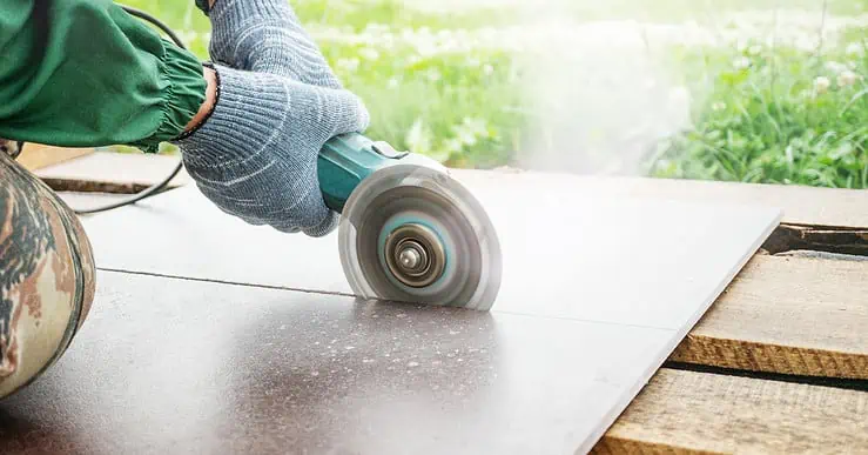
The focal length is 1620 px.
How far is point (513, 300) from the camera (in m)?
1.259
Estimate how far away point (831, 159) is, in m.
1.817
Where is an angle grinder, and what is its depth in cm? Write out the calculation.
Position in the image: (409, 227)
Endpoints: (322, 149), (491, 305)
Size in pixels = sqrt((491 - 322)^2 + (305 - 149)^2) = 230 px
Physical size: about 17.5 cm
Distance from the camera = focal length * physical size / size in pixels = 1620 * 17.5 / 230 = 123.3 cm
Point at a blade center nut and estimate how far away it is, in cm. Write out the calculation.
Position in the image: (415, 255)
Endpoints: (396, 229), (432, 281)
Size in pixels = sqrt((432 - 396)^2 + (281 - 229)^2) = 63 px
Physical size: about 4.8 cm
Distance from the camera = focal length * physical size / size in pixels = 1620 * 4.8 / 63 = 123.4 cm
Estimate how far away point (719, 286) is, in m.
1.274
